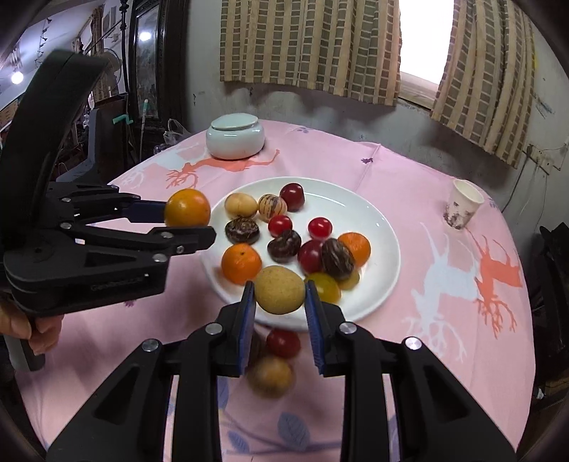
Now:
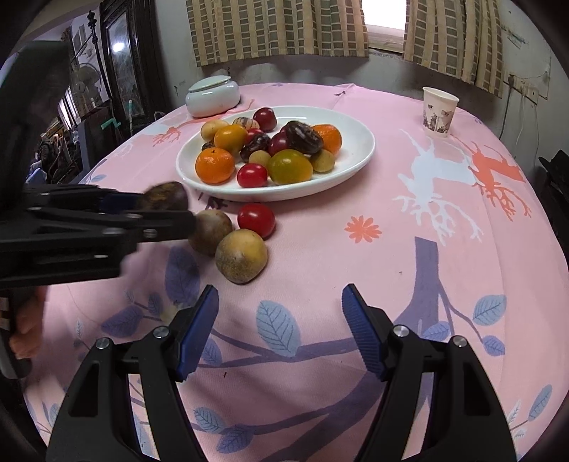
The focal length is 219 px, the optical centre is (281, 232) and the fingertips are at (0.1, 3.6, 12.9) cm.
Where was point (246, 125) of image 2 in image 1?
[275, 209]
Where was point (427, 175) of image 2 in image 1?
[436, 290]
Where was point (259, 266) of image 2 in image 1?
[284, 389]
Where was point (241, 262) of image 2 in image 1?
[269, 388]
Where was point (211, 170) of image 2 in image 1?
[239, 274]
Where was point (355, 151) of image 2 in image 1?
[379, 259]
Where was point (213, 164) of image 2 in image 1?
[242, 269]
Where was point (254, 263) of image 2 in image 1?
[280, 388]
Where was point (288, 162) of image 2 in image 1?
[321, 292]
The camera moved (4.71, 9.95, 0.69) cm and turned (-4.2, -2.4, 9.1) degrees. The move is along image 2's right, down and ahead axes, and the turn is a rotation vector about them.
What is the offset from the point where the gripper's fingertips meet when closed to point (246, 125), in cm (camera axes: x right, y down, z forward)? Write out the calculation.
In image 1: (275, 209)
Lens distortion: too large to triangulate
Depth by eye ~ 28.3 cm
Right of the camera ~ -5.0 cm
Down from the camera ~ -15.2 cm
Offset = (right, down, depth) - fingertips = (-5.0, -15.2, 28.3) - (0.1, 3.6, 12.9) = (-5.1, -18.8, 15.4) cm
Would the fingertips close on that exact spot? no
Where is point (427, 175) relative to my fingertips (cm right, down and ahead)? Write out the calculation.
In image 1: (436, 290)
Lens distortion: too large to triangulate
Depth by eye ~ 22.5 cm
Right of the camera ~ 18.4 cm
Down from the camera ~ -7.1 cm
Offset = (right, down, depth) - fingertips = (18.4, -7.1, 22.5) - (0.1, 3.6, 12.9) = (18.3, -10.7, 9.6) cm
Would the fingertips close on that exact spot? no
